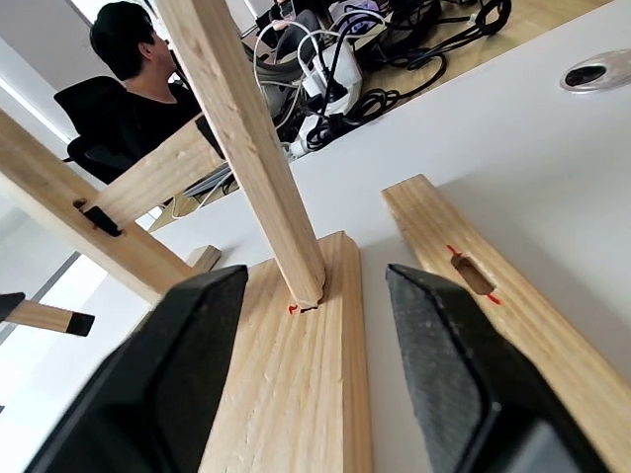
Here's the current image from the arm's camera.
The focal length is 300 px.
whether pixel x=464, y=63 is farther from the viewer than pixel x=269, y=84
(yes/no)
No
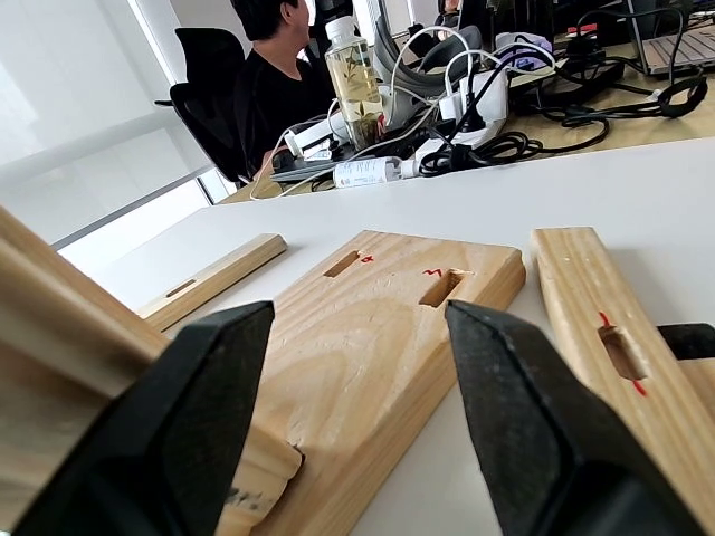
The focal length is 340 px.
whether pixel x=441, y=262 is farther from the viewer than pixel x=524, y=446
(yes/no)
Yes
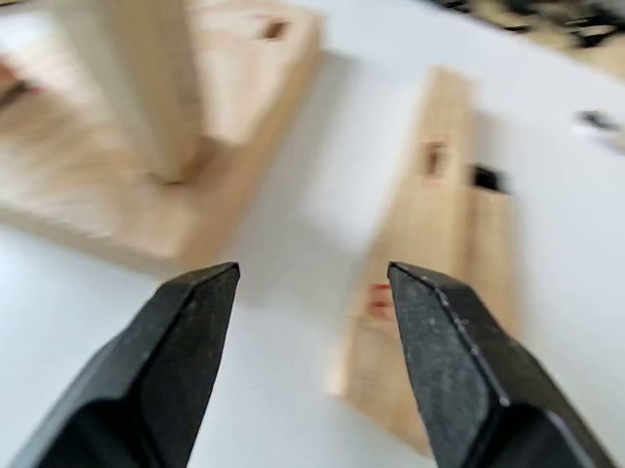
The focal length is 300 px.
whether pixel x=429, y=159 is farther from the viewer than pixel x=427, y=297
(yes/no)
Yes
